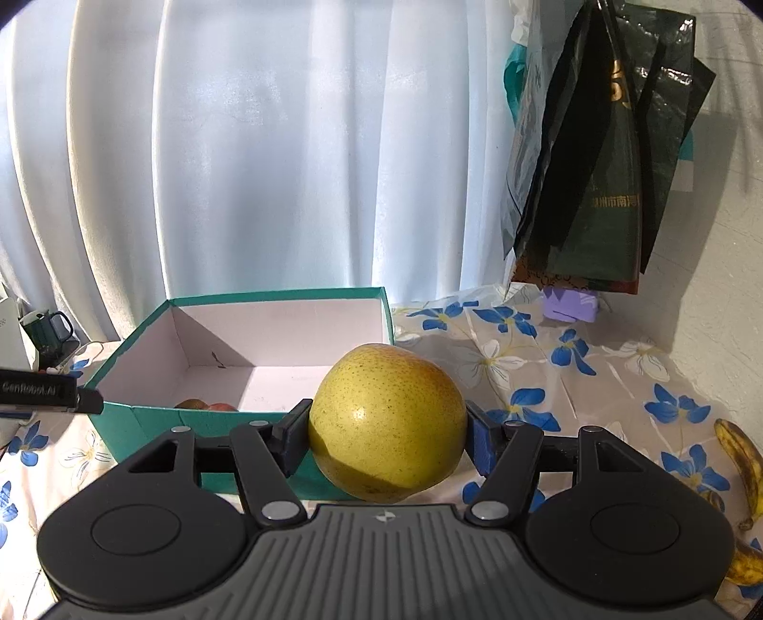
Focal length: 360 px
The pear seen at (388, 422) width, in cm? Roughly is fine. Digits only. 5
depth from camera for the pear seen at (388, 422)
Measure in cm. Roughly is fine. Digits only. 10
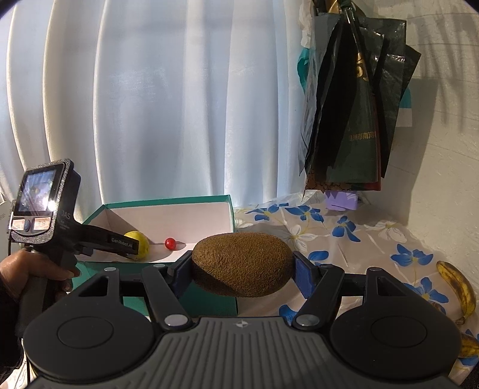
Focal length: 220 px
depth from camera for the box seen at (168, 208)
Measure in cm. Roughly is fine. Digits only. 44
